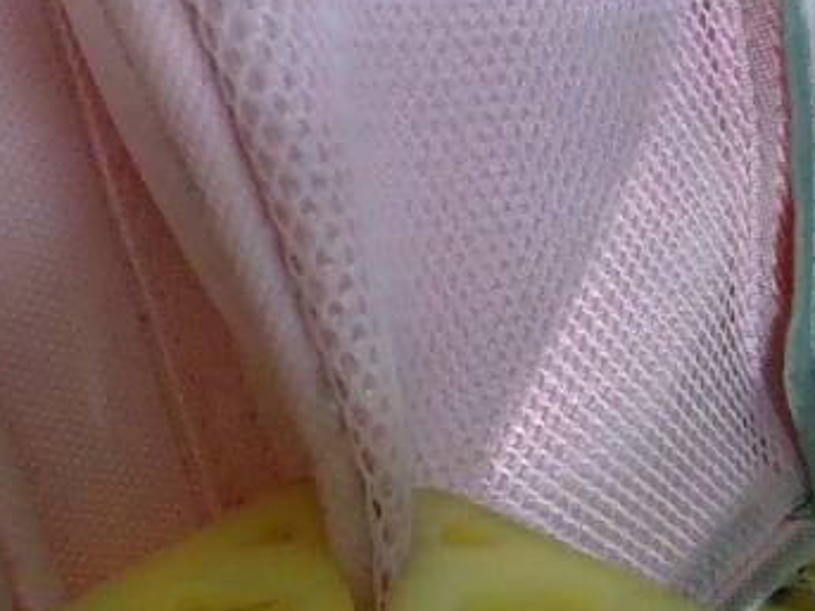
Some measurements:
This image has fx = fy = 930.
How far across, left or right, is the bag seen at (188, 70) from the jaws?
Answer:
left 1.4cm
